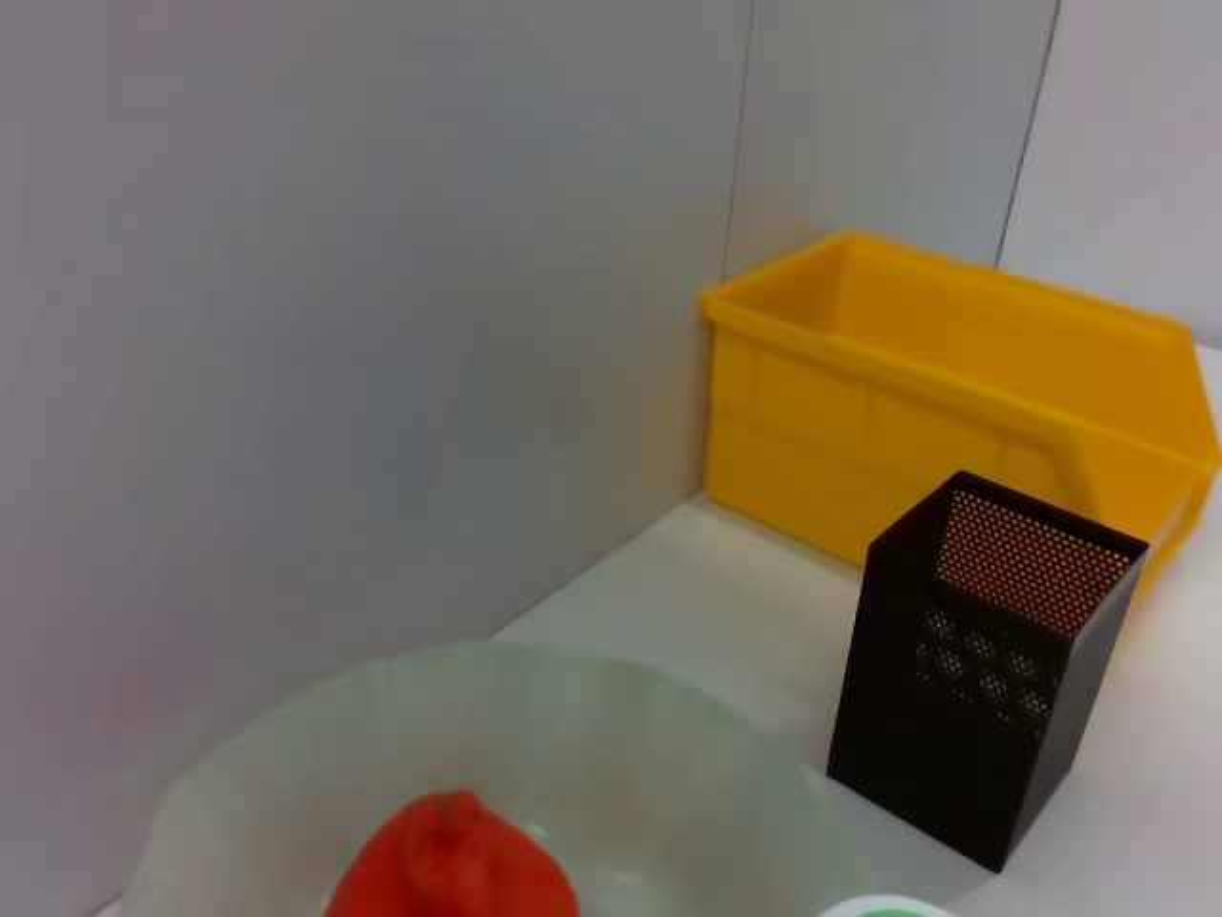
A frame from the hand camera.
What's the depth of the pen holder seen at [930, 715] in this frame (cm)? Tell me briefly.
The pen holder seen at [930, 715] appears at a camera distance of 41.0 centimeters.
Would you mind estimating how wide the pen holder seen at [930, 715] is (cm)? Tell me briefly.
The real-world width of the pen holder seen at [930, 715] is close to 9.2 centimeters.
